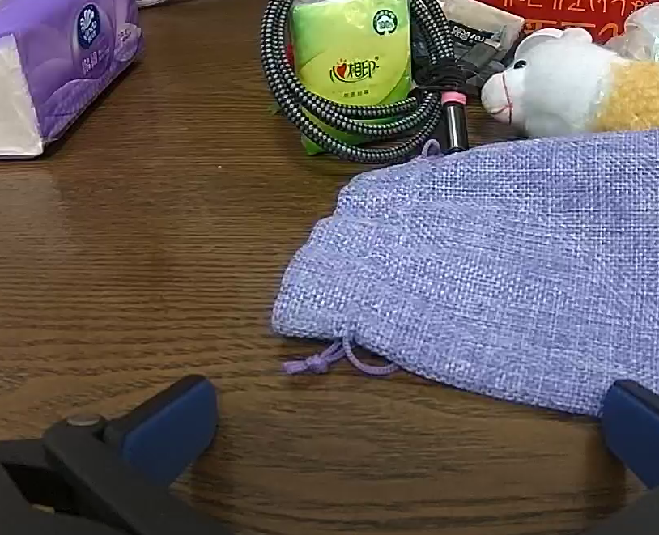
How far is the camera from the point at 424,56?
0.26 meters

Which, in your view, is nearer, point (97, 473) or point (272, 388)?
point (97, 473)

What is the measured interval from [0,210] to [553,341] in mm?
241

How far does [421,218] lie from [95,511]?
14.3cm

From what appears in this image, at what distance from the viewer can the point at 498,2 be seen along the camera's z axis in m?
0.29

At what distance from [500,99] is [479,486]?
0.16m

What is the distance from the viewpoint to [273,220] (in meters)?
0.23

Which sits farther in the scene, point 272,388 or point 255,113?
point 255,113

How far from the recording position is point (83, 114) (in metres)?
0.32

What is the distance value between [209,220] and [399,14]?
11.6cm

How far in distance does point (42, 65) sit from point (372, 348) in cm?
22.3

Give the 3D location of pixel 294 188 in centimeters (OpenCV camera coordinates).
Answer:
(-1.5, -3.2, 24.7)

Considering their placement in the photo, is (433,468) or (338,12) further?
(338,12)

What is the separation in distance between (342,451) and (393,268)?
0.06 meters

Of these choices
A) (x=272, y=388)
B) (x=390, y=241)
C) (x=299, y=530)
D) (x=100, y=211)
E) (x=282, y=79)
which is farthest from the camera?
(x=100, y=211)

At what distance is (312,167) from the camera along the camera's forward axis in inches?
10.14

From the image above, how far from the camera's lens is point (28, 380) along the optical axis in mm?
177

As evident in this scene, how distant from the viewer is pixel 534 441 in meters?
0.15

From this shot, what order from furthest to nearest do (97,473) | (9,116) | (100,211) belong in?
(9,116) → (100,211) → (97,473)

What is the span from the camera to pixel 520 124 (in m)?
0.23

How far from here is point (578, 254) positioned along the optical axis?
0.569 ft

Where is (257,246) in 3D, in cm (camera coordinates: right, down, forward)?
(-2.6, -0.8, 22.0)

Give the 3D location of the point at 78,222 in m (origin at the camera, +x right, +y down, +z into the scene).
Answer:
(-0.107, -0.018, 0.241)
